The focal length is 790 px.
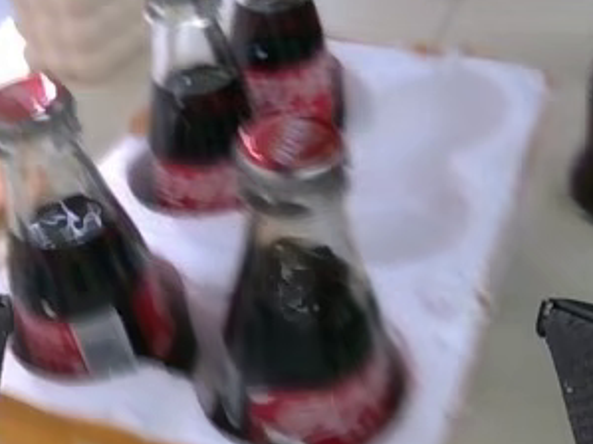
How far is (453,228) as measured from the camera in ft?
1.013

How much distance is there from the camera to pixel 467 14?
686 millimetres

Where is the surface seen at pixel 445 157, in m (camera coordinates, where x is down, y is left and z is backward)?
(-0.027, -0.063, -0.349)

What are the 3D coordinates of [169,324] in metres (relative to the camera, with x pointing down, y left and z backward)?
(0.036, 0.045, -0.270)

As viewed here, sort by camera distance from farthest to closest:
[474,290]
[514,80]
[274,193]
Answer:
[514,80], [474,290], [274,193]

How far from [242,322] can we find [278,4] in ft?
0.628

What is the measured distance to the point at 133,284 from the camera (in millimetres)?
261

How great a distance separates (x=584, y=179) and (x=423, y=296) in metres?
0.199

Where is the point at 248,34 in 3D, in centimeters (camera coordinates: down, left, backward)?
(-8.7, 2.3, -37.0)

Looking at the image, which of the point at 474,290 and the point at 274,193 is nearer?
the point at 274,193

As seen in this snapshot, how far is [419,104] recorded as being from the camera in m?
0.388

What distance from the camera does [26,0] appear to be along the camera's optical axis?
1.973 ft

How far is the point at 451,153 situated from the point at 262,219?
0.546ft

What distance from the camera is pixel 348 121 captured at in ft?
1.307

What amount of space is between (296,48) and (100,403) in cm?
19.9

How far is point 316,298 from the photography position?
0.720 feet

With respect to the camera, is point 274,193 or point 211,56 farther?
point 211,56

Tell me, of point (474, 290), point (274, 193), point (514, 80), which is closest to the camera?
point (274, 193)

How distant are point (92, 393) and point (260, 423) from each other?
57mm

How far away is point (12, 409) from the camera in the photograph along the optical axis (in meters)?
0.255

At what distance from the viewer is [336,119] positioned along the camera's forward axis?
0.391 meters

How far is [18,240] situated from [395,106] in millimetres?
211
